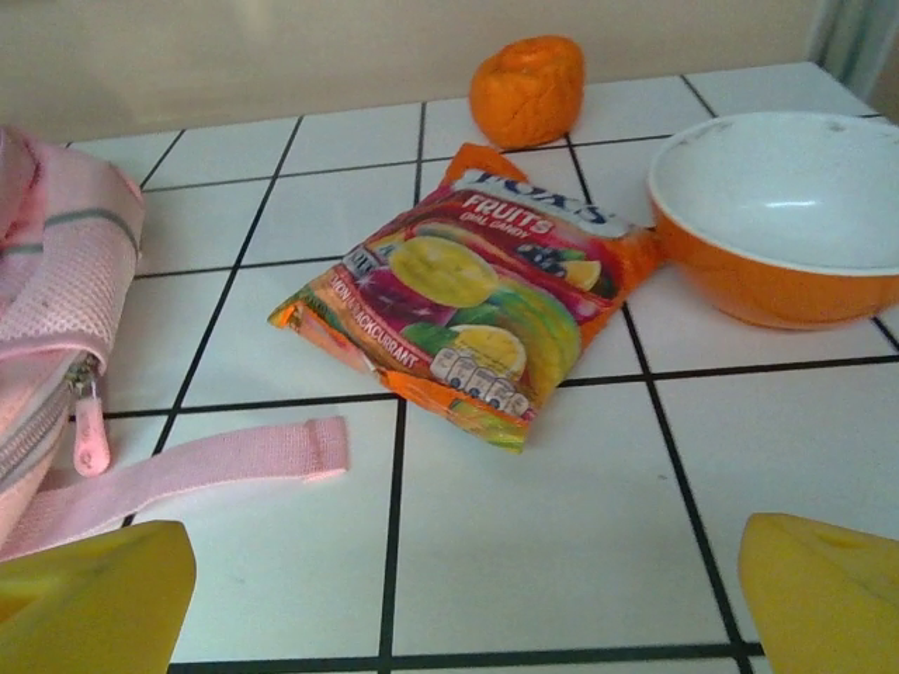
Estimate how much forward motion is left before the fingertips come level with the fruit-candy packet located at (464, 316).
Roughly 128 millimetres.
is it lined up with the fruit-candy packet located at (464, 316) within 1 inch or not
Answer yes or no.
Yes.
